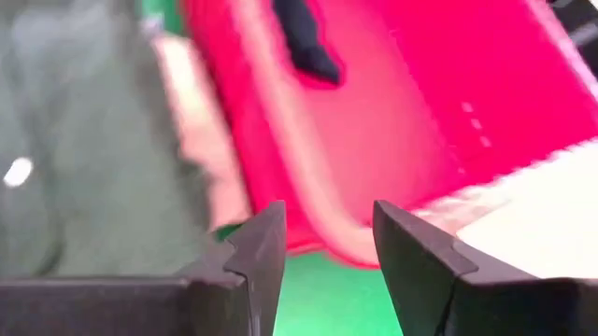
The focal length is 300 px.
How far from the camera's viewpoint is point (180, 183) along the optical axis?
0.849ft

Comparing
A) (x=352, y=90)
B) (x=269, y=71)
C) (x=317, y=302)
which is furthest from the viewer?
(x=352, y=90)

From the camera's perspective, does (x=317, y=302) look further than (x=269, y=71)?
Yes

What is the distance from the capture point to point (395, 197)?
1.463 feet

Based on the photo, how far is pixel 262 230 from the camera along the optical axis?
0.079 m

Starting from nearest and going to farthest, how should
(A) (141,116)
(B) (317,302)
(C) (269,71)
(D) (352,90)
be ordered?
(C) (269,71), (A) (141,116), (B) (317,302), (D) (352,90)

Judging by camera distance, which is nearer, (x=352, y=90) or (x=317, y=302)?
(x=317, y=302)

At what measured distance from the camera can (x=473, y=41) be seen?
472 mm

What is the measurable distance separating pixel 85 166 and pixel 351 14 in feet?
1.699

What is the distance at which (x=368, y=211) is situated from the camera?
418 mm

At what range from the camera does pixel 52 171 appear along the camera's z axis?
0.221 meters

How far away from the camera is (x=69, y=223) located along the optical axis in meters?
0.211

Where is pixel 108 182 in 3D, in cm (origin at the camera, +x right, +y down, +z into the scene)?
(-14.4, 1.1, 23.0)

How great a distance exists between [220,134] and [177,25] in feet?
0.746

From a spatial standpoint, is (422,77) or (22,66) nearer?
(22,66)

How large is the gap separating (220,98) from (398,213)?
0.286 meters

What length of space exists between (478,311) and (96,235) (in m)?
0.240

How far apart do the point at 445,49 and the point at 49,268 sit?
584mm

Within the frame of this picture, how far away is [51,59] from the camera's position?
9.50 inches

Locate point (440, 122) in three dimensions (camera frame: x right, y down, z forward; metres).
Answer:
(0.255, -0.081, 0.538)

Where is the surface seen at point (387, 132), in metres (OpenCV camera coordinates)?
(0.145, -0.059, 0.488)

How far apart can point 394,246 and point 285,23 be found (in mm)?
413

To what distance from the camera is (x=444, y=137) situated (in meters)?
0.538
